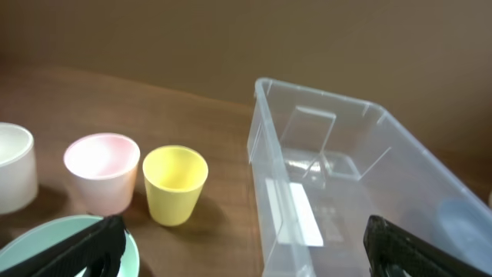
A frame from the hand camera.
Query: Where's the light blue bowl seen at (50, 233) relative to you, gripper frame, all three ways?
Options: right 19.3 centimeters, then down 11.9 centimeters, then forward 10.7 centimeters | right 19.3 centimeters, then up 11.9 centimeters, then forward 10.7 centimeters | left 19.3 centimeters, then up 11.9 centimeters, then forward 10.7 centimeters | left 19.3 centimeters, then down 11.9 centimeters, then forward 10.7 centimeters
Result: left 19.3 centimeters, then down 11.9 centimeters, then forward 10.7 centimeters
